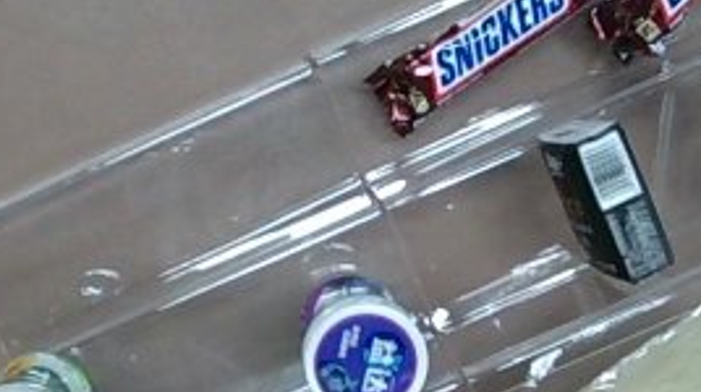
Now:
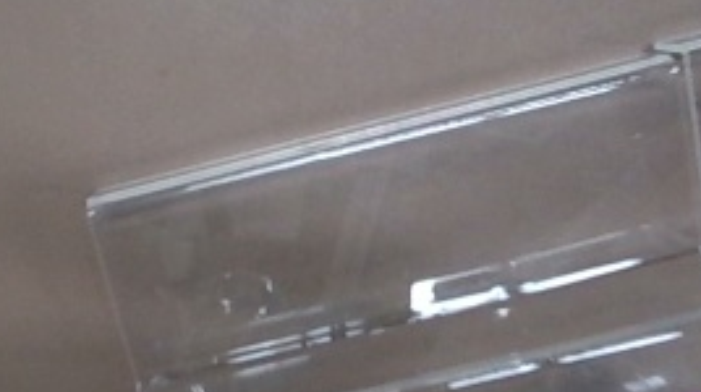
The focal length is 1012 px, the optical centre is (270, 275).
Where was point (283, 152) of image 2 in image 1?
[71, 172]
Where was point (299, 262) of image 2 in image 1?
[101, 246]
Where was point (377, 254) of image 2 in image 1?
[149, 230]
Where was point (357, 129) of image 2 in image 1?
[118, 147]
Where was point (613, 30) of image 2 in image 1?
[278, 50]
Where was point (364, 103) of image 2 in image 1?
[122, 130]
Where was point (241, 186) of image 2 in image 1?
[48, 200]
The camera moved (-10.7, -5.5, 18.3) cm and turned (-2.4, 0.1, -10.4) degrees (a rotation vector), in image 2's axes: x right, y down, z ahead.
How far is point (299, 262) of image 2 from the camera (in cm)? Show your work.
Same point in image 1: (101, 246)
Lens distortion: small
With the camera's turn undone = (101, 246) rotated by (2.4, -0.1, 10.4) degrees = (111, 173)
Shift in x = 111 - 299 = -188 px
Pixels from centre = 111 - 270 = -159 px
Depth = (focal length · move right - pixels from centre · move ahead) / shift = (1012 · (-10.7) - (-159) · 18.3) / (-188) = (-10828.4 - (-2909.7)) / (-188) = -7918.7 / (-188) = 42.1 cm
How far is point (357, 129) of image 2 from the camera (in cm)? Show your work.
Same point in image 1: (118, 147)
Lens distortion: small
With the camera's turn undone = (118, 147) rotated by (2.4, -0.1, 10.4) degrees = (145, 78)
Shift in x = 145 - 357 = -212 px
Pixels from centre = 145 - 270 = -125 px
Depth = (focal length · move right - pixels from centre · move ahead) / shift = (1012 · (-10.7) - (-125) · 18.3) / (-212) = (-10828.4 - (-2287.5)) / (-212) = -8540.9 / (-212) = 40.3 cm
